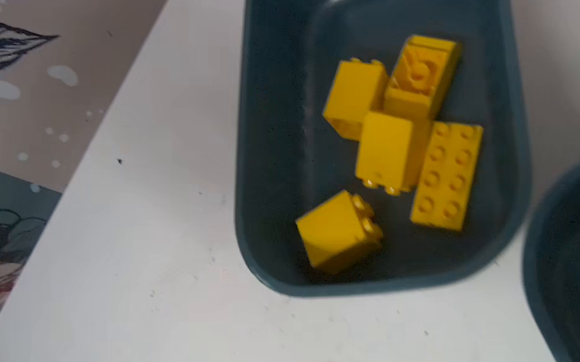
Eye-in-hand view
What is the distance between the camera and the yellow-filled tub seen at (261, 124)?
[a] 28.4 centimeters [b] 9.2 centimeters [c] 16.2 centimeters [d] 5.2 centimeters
a

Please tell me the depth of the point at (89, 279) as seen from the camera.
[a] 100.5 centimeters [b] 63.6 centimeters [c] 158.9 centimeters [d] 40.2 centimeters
d

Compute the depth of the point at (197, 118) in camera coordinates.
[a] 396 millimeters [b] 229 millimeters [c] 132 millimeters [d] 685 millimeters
a

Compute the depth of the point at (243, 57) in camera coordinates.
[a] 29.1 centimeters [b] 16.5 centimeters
a

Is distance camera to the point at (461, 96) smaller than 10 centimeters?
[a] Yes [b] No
b

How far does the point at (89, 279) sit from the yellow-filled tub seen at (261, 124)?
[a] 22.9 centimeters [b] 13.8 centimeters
a

